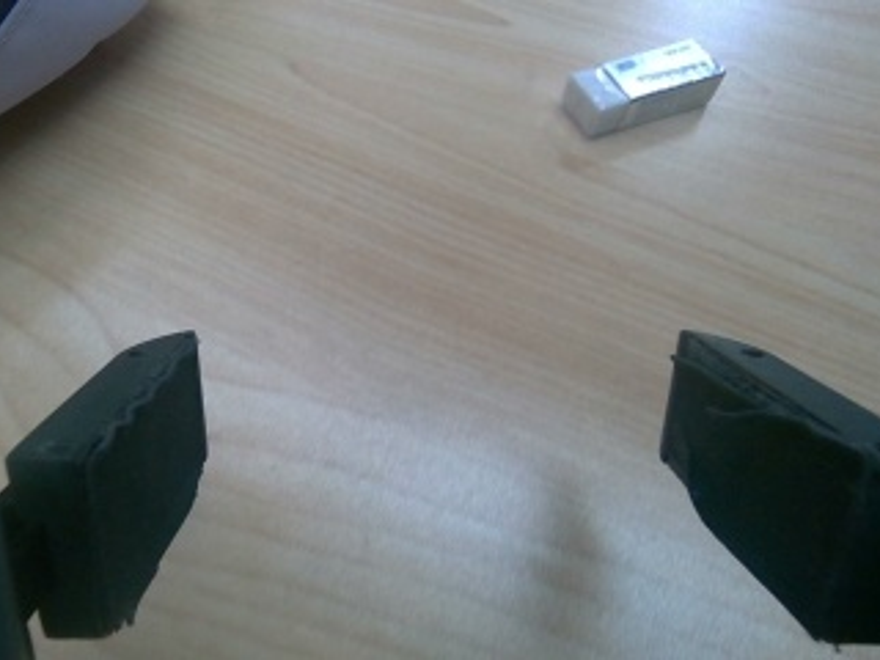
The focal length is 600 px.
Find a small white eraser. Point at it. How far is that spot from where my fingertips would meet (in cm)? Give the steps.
Where the fingertips would meet: at (428, 364), depth ≈ 11.2 cm
Small white eraser: at (658, 83), depth ≈ 17.0 cm
Ahead = object depth − fingertip depth = 17.0 − 11.2 = 5.8 cm
Right of the fingertips ≈ 7.0 cm
Down from the fingertips ≈ -7.7 cm
Straight-line distance = √(ahead² + right² + down²) = √(5.8² + 7.0² + (-7.7)²) = 11.9 cm
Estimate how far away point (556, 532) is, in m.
0.121
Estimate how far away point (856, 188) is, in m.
0.165
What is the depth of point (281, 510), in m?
0.123
